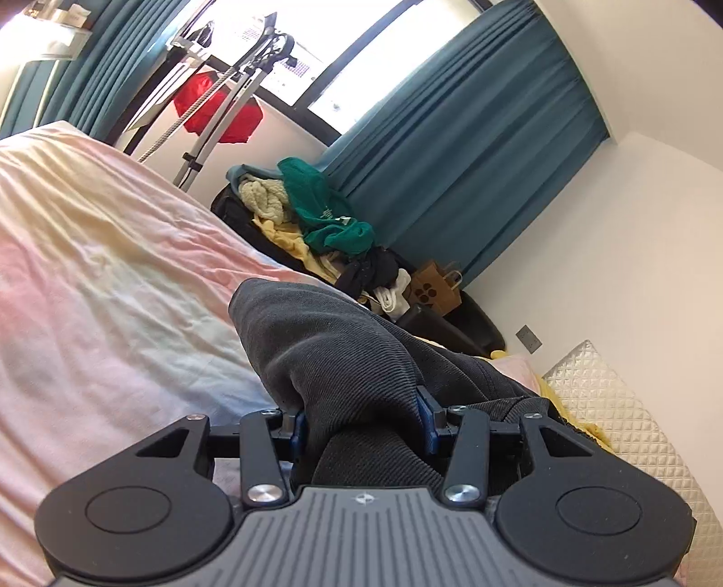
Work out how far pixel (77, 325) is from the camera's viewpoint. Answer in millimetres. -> 263 millimetres
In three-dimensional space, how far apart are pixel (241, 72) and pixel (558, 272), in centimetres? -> 194.3 centimetres
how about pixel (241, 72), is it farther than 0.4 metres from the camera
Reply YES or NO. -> YES
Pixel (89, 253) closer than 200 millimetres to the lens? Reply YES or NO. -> NO
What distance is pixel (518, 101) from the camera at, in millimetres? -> 1586 millimetres
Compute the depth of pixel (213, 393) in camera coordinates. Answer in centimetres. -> 36.4 centimetres
